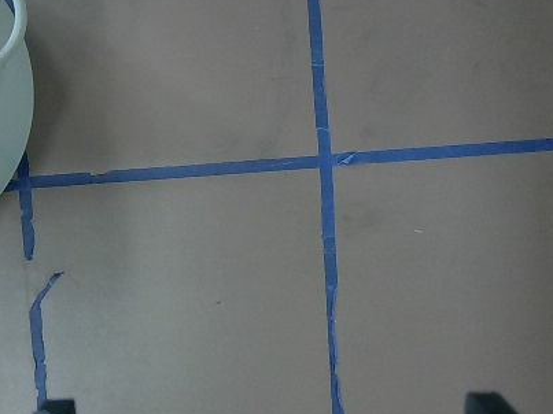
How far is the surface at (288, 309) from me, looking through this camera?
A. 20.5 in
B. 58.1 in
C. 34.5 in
A
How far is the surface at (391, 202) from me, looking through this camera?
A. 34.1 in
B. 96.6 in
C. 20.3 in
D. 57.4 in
C
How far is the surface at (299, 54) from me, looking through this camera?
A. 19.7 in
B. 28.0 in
A
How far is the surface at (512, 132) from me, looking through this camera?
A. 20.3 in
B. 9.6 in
A
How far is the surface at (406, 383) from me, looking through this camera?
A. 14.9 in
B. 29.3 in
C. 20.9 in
C
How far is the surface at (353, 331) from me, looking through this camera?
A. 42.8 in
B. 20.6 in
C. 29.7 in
B
